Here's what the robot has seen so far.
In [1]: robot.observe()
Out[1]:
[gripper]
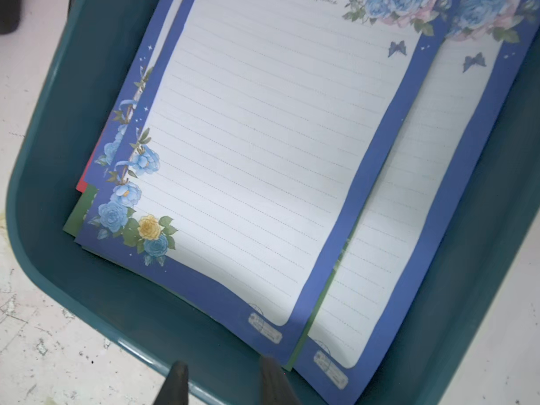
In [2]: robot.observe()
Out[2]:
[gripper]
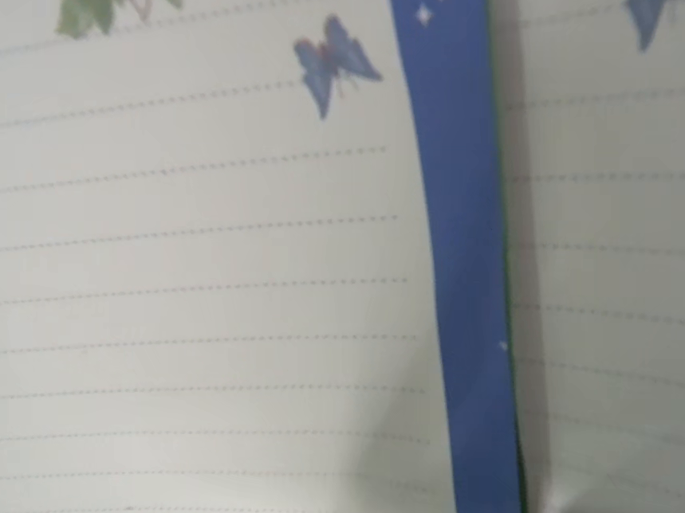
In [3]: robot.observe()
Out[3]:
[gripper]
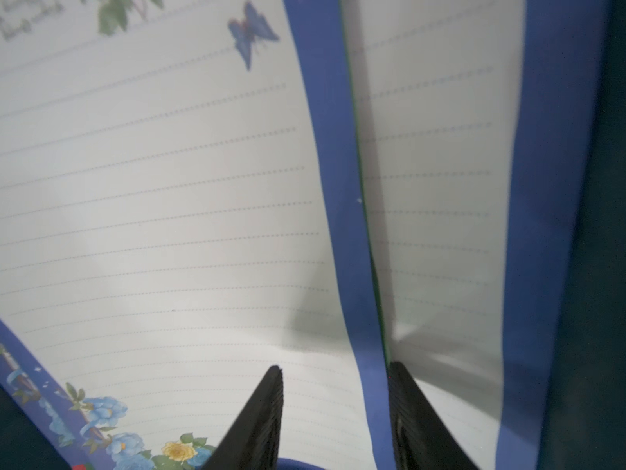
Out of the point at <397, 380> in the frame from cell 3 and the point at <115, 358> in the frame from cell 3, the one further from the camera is the point at <115, 358> in the frame from cell 3.
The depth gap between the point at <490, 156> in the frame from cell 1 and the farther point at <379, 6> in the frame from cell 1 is 3 centimeters.
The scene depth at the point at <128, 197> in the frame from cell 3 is 9 centimeters.
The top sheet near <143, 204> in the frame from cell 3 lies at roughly 9 centimeters from the camera.
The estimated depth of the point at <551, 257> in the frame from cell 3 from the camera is 6 centimeters.
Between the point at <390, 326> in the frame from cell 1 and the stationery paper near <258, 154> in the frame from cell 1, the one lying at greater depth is the stationery paper near <258, 154> in the frame from cell 1.
